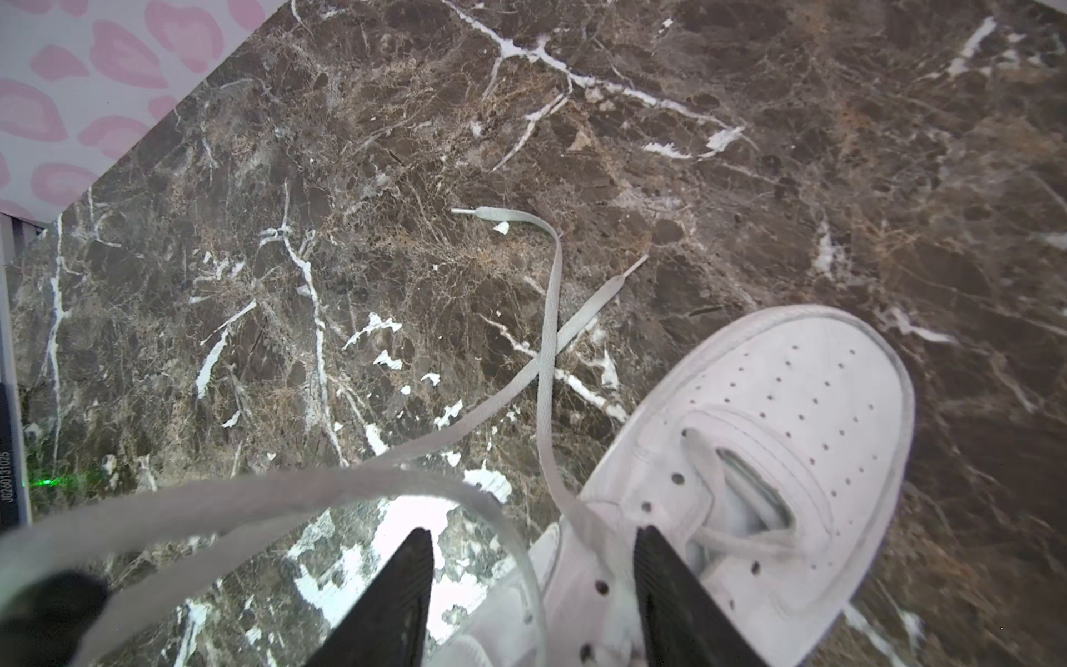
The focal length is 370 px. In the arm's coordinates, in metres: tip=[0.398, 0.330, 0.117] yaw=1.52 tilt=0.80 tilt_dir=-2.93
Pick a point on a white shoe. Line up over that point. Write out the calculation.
White shoe: pixel (757, 457)
Spot straight below the gripper: (555, 524)
Gap right in the image ≈ 0.065 m
Gap up in the image ≈ 0.020 m
Image right, in the arm's axes = (cos(yaw), sin(yaw)) = (cos(1.52), sin(1.52)) = (0.051, 0.999)
Image up, in the arm's axes = (-sin(yaw), cos(yaw)) = (-0.999, 0.051)
Move = gap right * image right + gap up * image up = 0.065 * (0.051, 0.999) + 0.020 * (-0.999, 0.051) = (-0.017, 0.066) m
Goal = tip + move = (0.398, 0.330) + (-0.017, 0.066) = (0.381, 0.396) m
Distance to move = sqrt((-0.017)^2 + 0.066^2) = 0.068 m
Lined up to begin with (within 0.02 m)? 0.068 >= 0.02, so no
